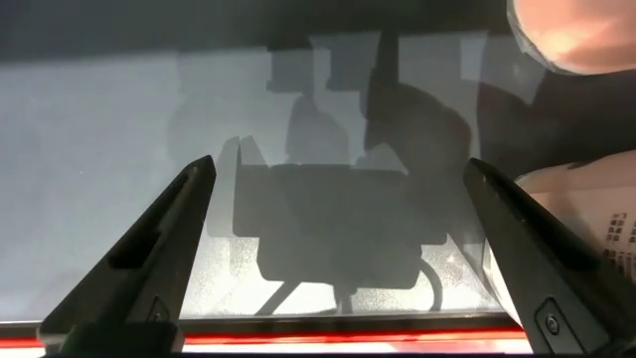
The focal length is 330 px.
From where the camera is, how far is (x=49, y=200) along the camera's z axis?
154mm

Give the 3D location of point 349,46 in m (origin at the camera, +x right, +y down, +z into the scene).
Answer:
(0.015, -0.063, 0.153)

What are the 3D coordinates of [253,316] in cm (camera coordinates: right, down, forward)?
(-3.0, 6.4, 15.3)

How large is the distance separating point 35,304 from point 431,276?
0.184m

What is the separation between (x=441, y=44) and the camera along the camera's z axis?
15.1 cm

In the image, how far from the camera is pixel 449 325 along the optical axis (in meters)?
0.146

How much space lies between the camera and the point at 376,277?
148 mm

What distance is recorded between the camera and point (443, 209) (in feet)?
0.487

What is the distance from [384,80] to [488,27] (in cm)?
5.4

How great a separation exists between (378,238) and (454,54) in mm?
92

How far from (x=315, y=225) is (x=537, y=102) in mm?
116

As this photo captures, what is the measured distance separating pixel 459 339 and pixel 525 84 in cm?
12.0

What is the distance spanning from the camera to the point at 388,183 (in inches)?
5.91

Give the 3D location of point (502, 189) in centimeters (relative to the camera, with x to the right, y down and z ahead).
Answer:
(6.1, 0.3, 10.7)

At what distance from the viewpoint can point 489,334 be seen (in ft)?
0.471

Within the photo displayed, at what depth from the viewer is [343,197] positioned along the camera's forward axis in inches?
5.94

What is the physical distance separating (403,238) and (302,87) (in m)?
0.084

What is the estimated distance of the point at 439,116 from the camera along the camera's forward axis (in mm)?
150
